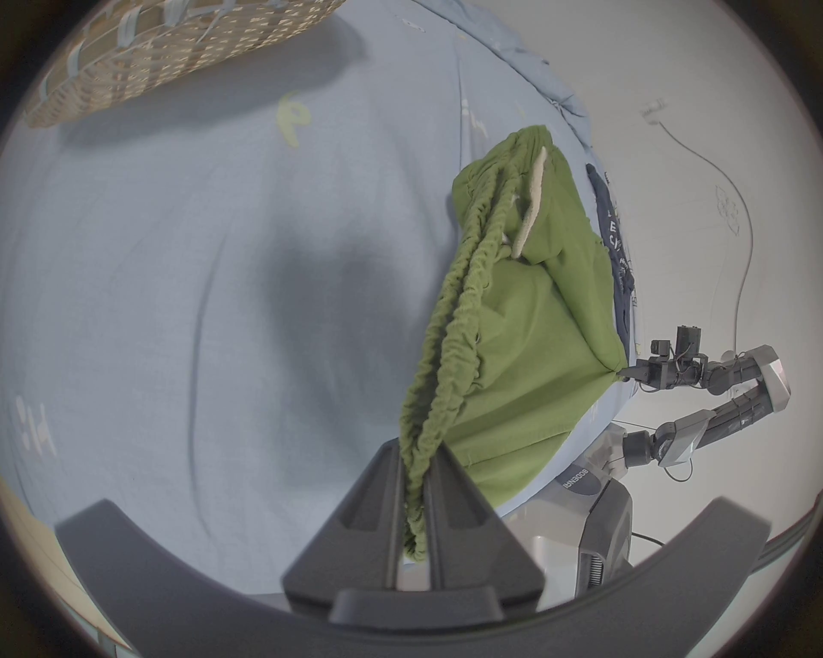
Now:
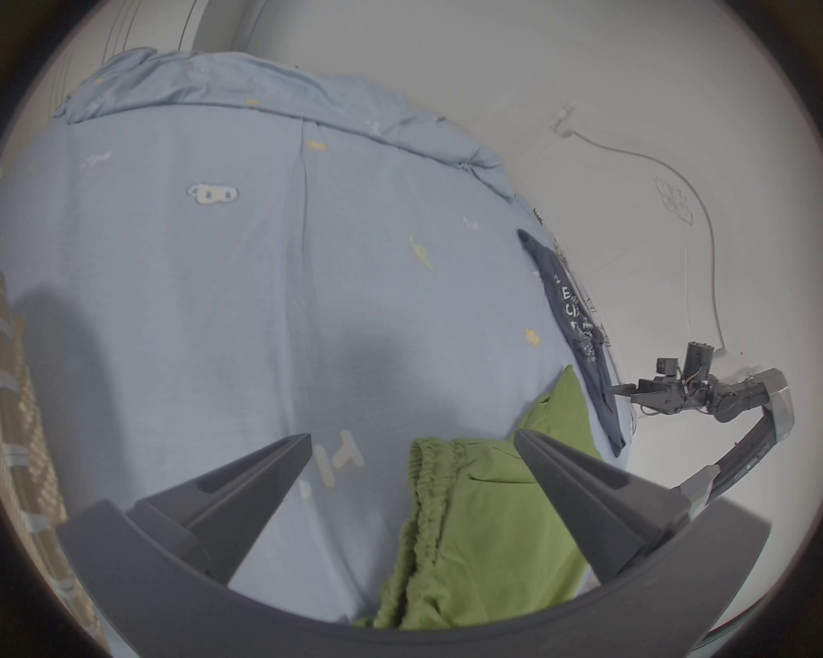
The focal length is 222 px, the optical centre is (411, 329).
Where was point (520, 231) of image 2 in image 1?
[588, 165]
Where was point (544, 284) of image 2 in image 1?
[597, 207]
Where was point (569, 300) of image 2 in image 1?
[614, 234]
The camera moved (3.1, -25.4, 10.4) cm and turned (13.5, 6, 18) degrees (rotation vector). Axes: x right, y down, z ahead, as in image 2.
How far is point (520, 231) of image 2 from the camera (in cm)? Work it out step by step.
Same point in image 1: (588, 165)
Lens distortion: too large to triangulate
Estimated depth: about 55.3 cm
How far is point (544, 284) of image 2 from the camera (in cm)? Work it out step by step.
Same point in image 1: (597, 207)
Lens distortion: too large to triangulate
Estimated depth: about 48.6 cm
